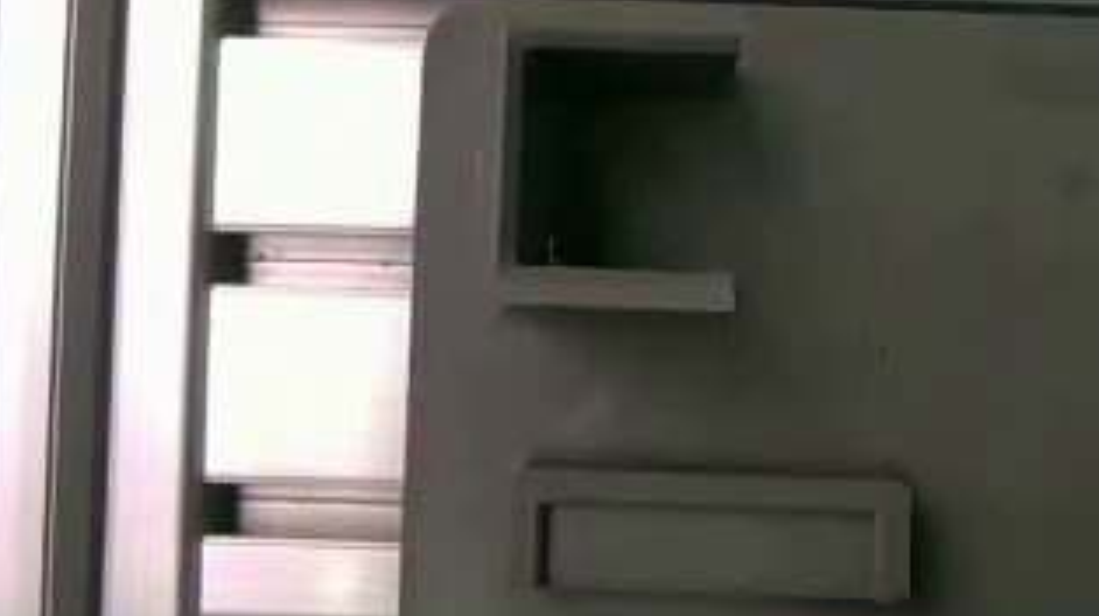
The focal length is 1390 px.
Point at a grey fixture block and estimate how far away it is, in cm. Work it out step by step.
Location: (600, 530)
Opposite edges: (518, 526), (909, 541)
Span in pixels = sqrt((909 - 518)^2 + (541 - 526)^2) = 391 px
Real span ≈ 5.7 cm
Distance from the camera = focal length * real span / span in pixels = 1390 * 5.7 / 391 = 20.3 cm
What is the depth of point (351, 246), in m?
0.223
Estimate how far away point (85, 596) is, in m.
0.221
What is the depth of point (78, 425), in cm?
22.2
